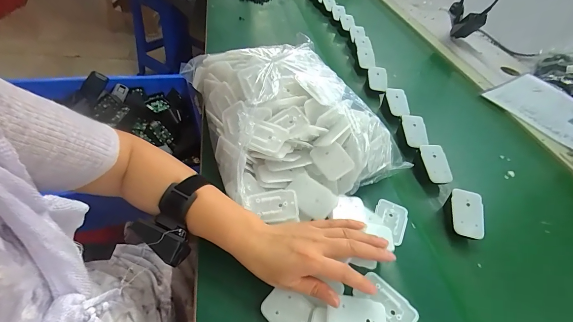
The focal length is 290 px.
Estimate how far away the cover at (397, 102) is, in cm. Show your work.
Edge pixels: (392, 88), (400, 116)
Actual size ≈ 6.3 cm
Size in the image = √((400 - 392)² + (116 - 88)²) = 29 px
Distance = focal length × actual size / size in the image = 290 × 6.3 / 29 = 63.0 cm
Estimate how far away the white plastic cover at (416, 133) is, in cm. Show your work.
Edge pixels: (409, 115), (418, 148)
Actual size ≈ 6.4 cm
Size in the image = √((418 - 409)² + (148 - 115)²) = 34 px
Distance = focal length × actual size / size in the image = 290 × 6.4 / 34 = 54.6 cm
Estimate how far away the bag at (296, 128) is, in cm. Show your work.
Edge pixels: (226, 50), (325, 218)
Actual size ≈ 31.1 cm
Size in the image = √((325 - 226)² + (218 - 50)²) = 195 px
Distance = focal length × actual size / size in the image = 290 × 31.1 / 195 = 46.3 cm
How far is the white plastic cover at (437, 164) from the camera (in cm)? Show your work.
Edge pixels: (429, 144), (443, 184)
Actual size ≈ 7.1 cm
Size in the image = √((443 - 429)² + (184 - 144)²) = 42 px
Distance = focal length × actual size / size in the image = 290 × 7.1 / 42 = 49.0 cm
